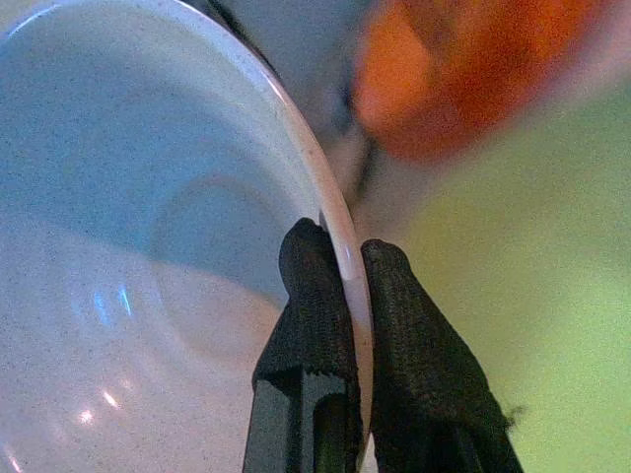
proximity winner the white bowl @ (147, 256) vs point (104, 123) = point (104, 123)
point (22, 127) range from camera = 4.9 inches
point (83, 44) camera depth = 4.0 inches
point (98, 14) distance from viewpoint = 3.4 inches
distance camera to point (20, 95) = 4.6 inches
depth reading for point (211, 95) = 4.0 inches
